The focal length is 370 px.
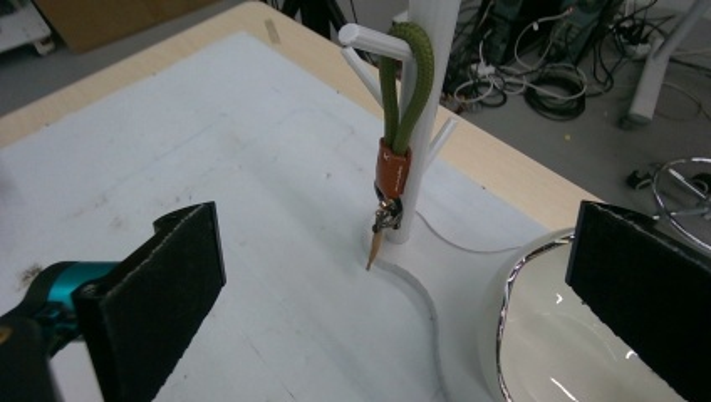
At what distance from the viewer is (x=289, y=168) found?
1.192 feet

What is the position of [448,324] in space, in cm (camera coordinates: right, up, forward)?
(6.7, -9.0, 26.3)

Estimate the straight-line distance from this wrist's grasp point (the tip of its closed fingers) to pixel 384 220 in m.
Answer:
0.130

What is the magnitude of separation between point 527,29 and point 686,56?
27.60 inches

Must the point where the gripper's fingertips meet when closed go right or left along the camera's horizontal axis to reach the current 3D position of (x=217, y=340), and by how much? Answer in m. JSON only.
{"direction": "left", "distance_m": 0.112}

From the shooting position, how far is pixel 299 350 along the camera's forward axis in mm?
267

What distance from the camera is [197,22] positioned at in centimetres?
163.1

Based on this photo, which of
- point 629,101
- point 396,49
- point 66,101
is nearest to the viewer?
point 396,49

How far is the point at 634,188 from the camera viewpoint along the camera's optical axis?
1.101 m

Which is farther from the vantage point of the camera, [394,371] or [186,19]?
[186,19]

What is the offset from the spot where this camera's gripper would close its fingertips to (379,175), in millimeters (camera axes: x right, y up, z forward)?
(5, 21, 98)

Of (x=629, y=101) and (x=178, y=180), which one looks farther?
(x=629, y=101)

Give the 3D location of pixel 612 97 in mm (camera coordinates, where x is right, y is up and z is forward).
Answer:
(950, 378, 1333)

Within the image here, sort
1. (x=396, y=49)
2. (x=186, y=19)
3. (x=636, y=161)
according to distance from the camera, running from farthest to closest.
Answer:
(x=186, y=19), (x=636, y=161), (x=396, y=49)

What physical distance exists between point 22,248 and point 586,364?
45.7 centimetres

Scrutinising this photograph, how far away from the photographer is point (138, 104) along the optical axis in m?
0.419

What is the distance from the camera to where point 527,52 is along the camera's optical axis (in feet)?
4.771

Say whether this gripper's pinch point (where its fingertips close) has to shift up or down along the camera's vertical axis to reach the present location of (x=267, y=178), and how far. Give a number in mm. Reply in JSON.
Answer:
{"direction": "up", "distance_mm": 28}

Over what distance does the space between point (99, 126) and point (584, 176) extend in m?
1.241

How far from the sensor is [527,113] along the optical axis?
1.300 meters

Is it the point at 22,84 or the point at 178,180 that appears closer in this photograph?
the point at 178,180

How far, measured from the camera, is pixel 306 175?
35.8 cm

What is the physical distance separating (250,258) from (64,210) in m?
0.191

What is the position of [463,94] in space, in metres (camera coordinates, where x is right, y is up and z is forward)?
(0.405, 0.395, 1.359)

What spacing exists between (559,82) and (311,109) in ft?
4.283

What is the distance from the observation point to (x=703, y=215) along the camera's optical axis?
0.946 metres

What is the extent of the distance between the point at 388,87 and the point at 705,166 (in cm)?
133.8
